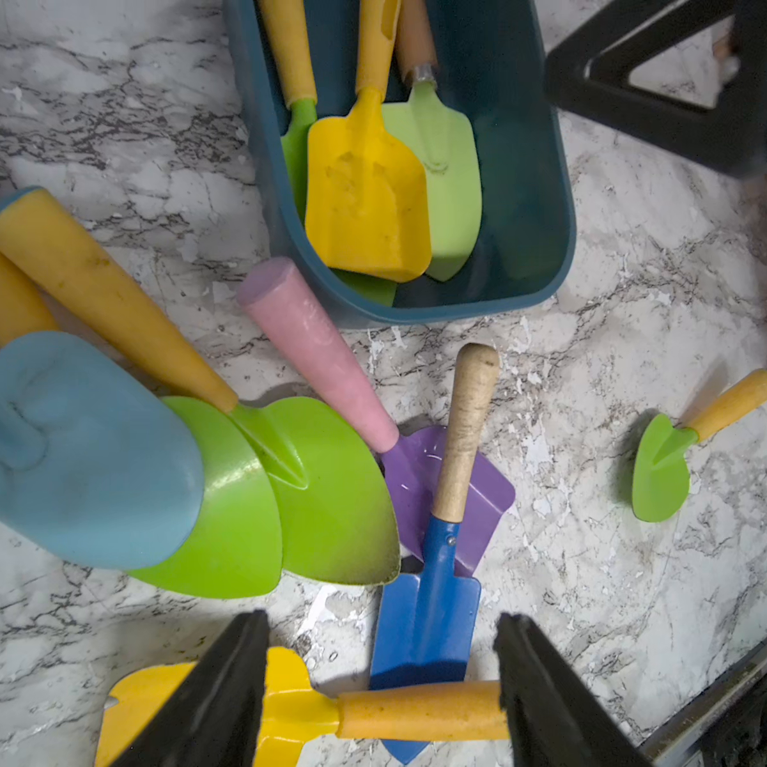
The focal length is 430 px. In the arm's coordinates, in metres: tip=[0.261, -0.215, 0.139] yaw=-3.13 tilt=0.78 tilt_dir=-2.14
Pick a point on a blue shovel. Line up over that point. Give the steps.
Blue shovel: pixel (428, 605)
Going straight down, the gripper lands at: (258, 548)
Offset right in the picture ≈ 0.092 m
Offset up in the picture ≈ -0.036 m
Picture right, in the arm's axes = (cos(yaw), sin(yaw)) = (cos(-3.13), sin(-3.13)) = (-1.000, -0.012)
Picture up, in the arm's axes = (-sin(yaw), cos(yaw)) = (0.012, -1.000)
Move = offset right × picture right + offset up × picture up = 0.092 × (-1.000, -0.012) + (-0.036) × (0.012, -1.000) = (-0.092, 0.035) m
Goal = tip + move = (0.261, -0.215) + (-0.092, 0.035) = (0.169, -0.180) m
Distance to move = √((-0.092)² + 0.035²) = 0.098 m
Already lined up (within 0.02 m)? 0.098 ≥ 0.02, so no
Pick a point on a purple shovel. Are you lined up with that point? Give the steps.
Purple shovel: pixel (279, 302)
Going straight down, the gripper lands at: (258, 548)
Offset right in the picture ≈ -0.009 m (measured in the arm's xy plane; from this camera angle, the point appears right of the landing spot)
Offset up in the picture ≈ 0.090 m
Picture right, in the arm's axes = (cos(yaw), sin(yaw)) = (cos(-3.13), sin(-3.13)) = (-1.000, -0.012)
Picture up, in the arm's axes = (-sin(yaw), cos(yaw)) = (0.012, -1.000)
Move = offset right × picture right + offset up × picture up = -0.009 × (-1.000, -0.012) + 0.090 × (0.012, -1.000) = (0.010, -0.090) m
Goal = tip + move = (0.261, -0.215) + (0.010, -0.090) = (0.271, -0.305) m
Distance to move = √(0.010² + (-0.090)²) = 0.091 m
Lined up (within 0.02 m)? 0.091 ≥ 0.02, so no
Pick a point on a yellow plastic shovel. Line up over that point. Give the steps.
Yellow plastic shovel: pixel (369, 216)
Going straight down, the gripper lands at: (258, 548)
Offset right in the picture ≈ 0.051 m
Offset up in the picture ≈ 0.160 m
Picture right, in the arm's axes = (cos(yaw), sin(yaw)) = (cos(-3.13), sin(-3.13)) = (-1.000, -0.012)
Picture up, in the arm's axes = (-sin(yaw), cos(yaw)) = (0.012, -1.000)
Move = offset right × picture right + offset up × picture up = 0.051 × (-1.000, -0.012) + 0.160 × (0.012, -1.000) = (-0.049, -0.161) m
Goal = tip + move = (0.261, -0.215) + (-0.049, -0.161) = (0.212, -0.376) m
Distance to move = √((-0.049)² + (-0.161)²) = 0.168 m
Already lined up (within 0.02 m)? 0.168 ≥ 0.02, so no
